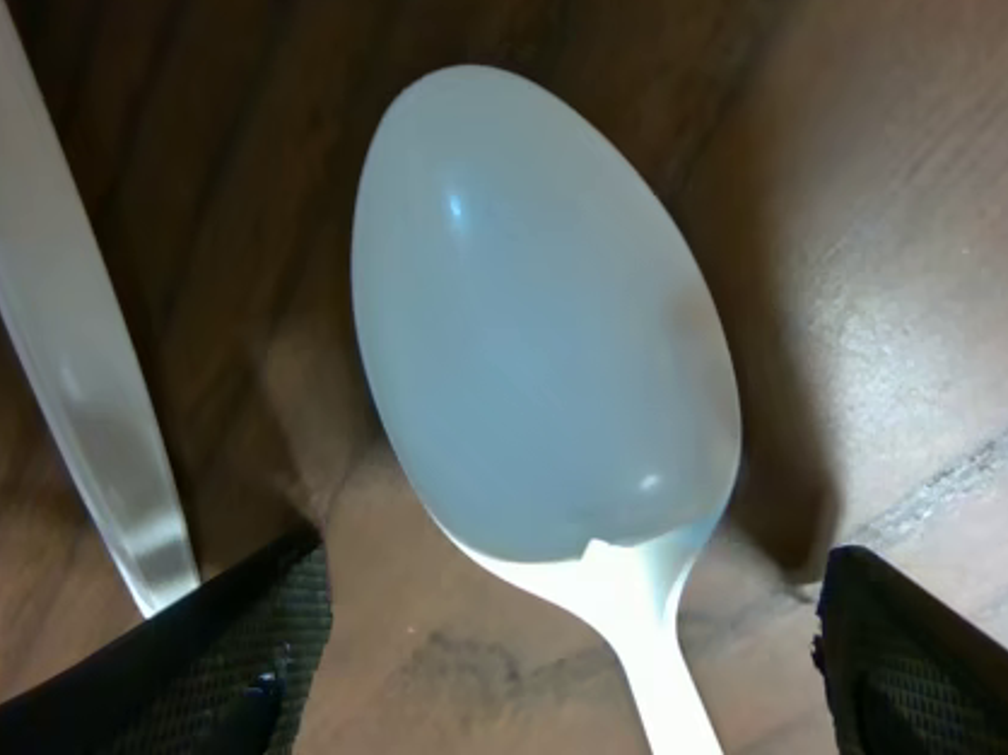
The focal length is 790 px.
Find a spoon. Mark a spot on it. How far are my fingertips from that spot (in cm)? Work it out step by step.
Where the fingertips would meet: pixel (567, 605), depth ≈ 9.5 cm
Spoon: pixel (546, 360), depth ≈ 8.2 cm
Ahead = object depth − fingertip depth = 8.2 − 9.5 = -1.3 cm
Right of the fingertips ≈ -0.2 cm
Down from the fingertips ≈ -3.0 cm
Total distance = √(ahead² + right² + down²) = √((-1.3)² + (-0.2)² + (-3.0)²) = 3.3 cm
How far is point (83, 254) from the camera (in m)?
0.08
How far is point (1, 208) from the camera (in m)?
0.07
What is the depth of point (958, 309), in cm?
8.3
